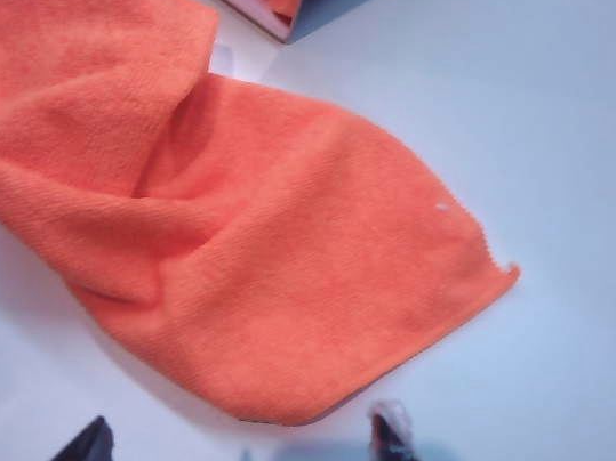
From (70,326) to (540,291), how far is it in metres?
0.215

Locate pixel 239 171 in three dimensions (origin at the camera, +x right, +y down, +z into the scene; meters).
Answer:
(-0.034, -0.029, 0.253)

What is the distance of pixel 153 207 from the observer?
0.673 feet

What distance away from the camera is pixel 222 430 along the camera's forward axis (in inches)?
8.32

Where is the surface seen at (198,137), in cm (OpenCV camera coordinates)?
(-5.4, -4.6, 25.4)

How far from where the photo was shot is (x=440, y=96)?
0.973 ft

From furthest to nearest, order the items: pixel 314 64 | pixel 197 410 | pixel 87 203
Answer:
1. pixel 314 64
2. pixel 197 410
3. pixel 87 203

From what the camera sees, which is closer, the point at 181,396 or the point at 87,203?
the point at 87,203

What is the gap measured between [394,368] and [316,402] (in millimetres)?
44

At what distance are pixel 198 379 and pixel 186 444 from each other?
0.029 m

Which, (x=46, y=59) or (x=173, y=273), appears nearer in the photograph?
(x=173, y=273)

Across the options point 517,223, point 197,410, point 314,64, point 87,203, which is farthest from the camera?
point 314,64

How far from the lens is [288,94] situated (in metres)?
0.266

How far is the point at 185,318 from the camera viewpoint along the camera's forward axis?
20.1 centimetres

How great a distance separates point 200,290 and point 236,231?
0.028m

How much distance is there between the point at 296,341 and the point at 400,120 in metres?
0.139

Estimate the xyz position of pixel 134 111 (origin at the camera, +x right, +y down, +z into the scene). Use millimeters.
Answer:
(-70, -48, 206)

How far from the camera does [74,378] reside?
0.213m

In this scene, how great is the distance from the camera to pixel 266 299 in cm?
22.0

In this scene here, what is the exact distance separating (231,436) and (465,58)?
0.802 feet

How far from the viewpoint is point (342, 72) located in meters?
0.296

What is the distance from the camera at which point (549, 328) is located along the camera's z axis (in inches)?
9.68

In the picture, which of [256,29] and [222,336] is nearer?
[222,336]
